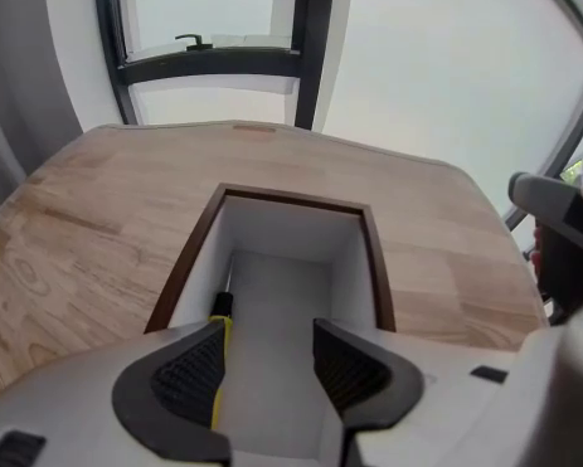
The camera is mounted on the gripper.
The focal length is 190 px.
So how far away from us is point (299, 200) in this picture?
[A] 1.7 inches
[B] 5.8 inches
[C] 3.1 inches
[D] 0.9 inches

[B] 5.8 inches

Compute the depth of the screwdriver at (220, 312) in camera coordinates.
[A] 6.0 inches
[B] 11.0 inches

[A] 6.0 inches

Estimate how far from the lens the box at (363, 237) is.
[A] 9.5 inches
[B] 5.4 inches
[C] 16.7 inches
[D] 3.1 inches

[B] 5.4 inches

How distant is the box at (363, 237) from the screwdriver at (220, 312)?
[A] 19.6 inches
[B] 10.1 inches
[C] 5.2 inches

[C] 5.2 inches

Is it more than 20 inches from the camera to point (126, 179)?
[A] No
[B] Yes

[A] No

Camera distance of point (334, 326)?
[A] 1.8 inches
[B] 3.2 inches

[B] 3.2 inches

